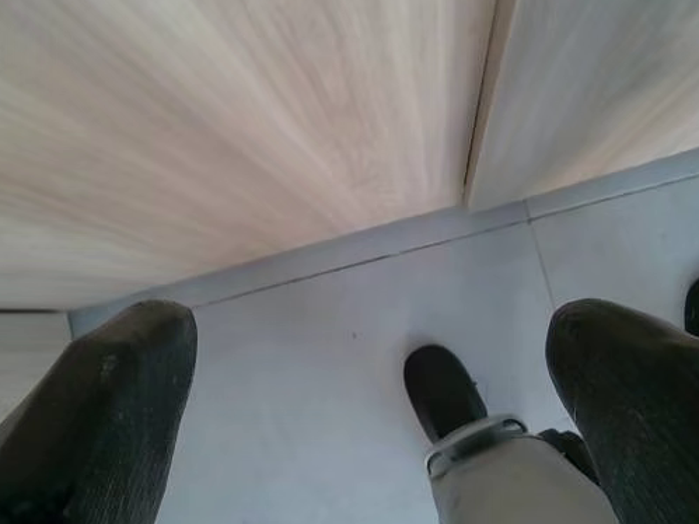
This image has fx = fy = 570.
Prompt: I'm trying to figure out how much farther back the wooden cabinet fronts located at x=234, y=87 is than the spot at pixel x=60, y=370. Any idea? Round it.
Response: 17 cm

